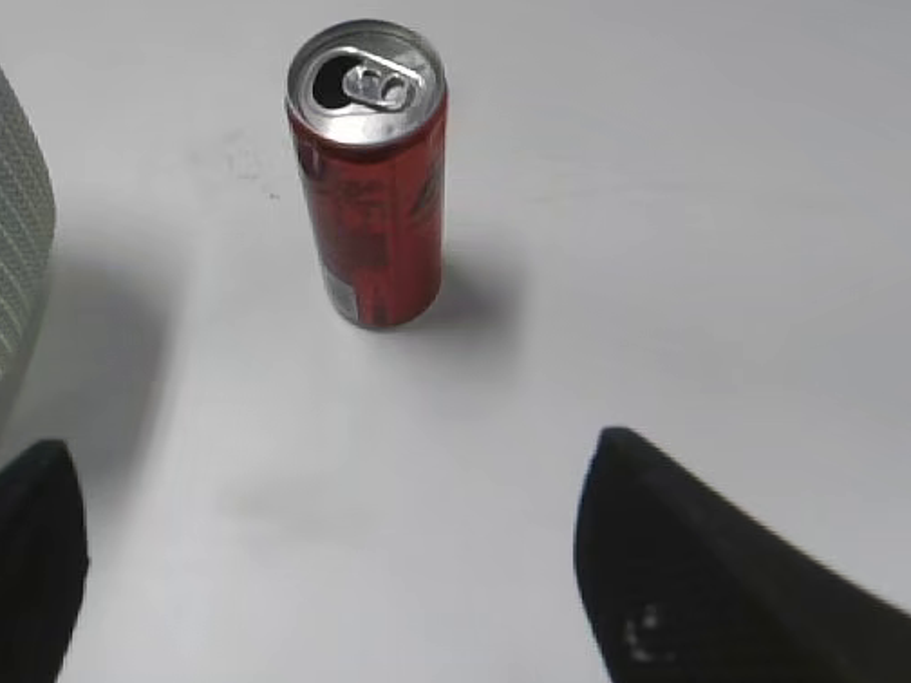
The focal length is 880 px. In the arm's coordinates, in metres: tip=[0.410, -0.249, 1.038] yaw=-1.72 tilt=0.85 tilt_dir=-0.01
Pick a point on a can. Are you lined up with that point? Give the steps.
Can: pixel (367, 80)
Going straight down, the gripper lands at: (422, 636)
Gap right in the image ≈ -0.003 m
Gap up in the image ≈ 0.159 m
Image right, in the arm's axes = (cos(yaw), sin(yaw)) = (cos(-1.72), sin(-1.72)) = (-0.149, -0.989)
Image up, in the arm's axes = (-sin(yaw), cos(yaw)) = (0.989, -0.149)
Move = gap right · image right + gap up · image up = -0.003 · (-0.149, -0.989) + 0.159 · (0.989, -0.149) = (0.158, -0.021) m
New position = tip + move = (0.410, -0.249) + (0.158, -0.021) = (0.568, -0.270) m
Distance to move = √(0.158² + (-0.021)²) = 0.159 m
Lined up (within 0.02 m)? 0.159 ≥ 0.02, so no
